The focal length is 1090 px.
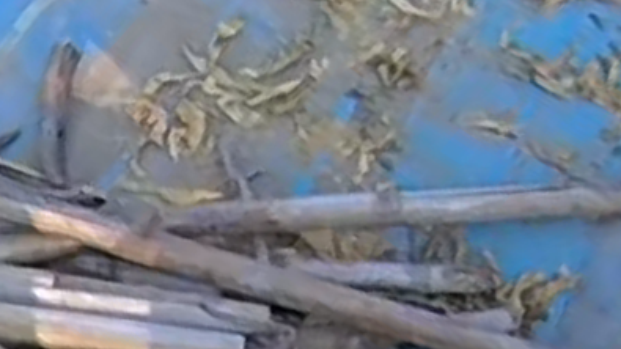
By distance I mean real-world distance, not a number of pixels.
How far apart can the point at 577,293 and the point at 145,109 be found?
0.384 meters

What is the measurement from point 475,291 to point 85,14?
1.417ft

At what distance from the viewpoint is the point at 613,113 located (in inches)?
39.67

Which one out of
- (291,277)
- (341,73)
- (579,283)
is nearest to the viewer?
(291,277)

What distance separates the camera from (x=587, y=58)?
3.381 feet

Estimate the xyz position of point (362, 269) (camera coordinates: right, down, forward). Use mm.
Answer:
(40, 73, 857)

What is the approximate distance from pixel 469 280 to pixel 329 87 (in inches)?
8.85

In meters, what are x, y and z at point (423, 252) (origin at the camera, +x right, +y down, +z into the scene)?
(0.091, 0.063, 0.904)

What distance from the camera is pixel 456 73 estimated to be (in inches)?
39.91

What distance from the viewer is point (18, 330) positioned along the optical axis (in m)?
0.721

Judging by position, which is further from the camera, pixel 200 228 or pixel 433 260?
pixel 433 260

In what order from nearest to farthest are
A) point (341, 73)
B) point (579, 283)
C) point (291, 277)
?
point (291, 277) → point (579, 283) → point (341, 73)

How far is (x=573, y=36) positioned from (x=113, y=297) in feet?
1.747

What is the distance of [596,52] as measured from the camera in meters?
1.034

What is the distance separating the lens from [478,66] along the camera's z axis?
1.018 metres

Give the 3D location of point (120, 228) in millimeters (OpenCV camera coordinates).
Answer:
(-135, 38, 767)

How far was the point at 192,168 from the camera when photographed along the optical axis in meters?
0.904

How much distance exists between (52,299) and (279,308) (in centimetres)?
16.5

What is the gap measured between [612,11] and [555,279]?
1.042 feet

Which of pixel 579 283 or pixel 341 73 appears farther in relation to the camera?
pixel 341 73

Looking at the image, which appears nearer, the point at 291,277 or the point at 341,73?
the point at 291,277

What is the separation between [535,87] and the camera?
1013 mm

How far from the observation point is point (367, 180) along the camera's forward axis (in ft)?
3.083
